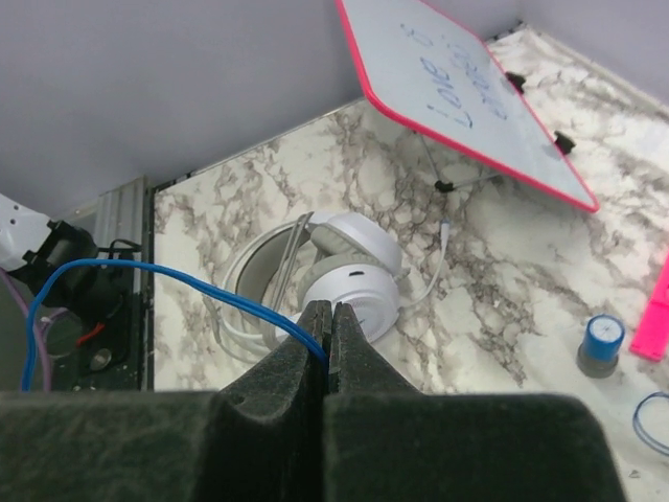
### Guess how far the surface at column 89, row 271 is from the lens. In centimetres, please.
59.0 centimetres

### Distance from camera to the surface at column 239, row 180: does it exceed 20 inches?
yes

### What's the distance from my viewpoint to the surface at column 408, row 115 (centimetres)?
35.5 centimetres

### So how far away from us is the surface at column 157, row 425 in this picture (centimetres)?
3.2 centimetres

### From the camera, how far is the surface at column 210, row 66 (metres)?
0.737 metres

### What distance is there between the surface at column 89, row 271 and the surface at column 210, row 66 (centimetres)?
37.3 centimetres

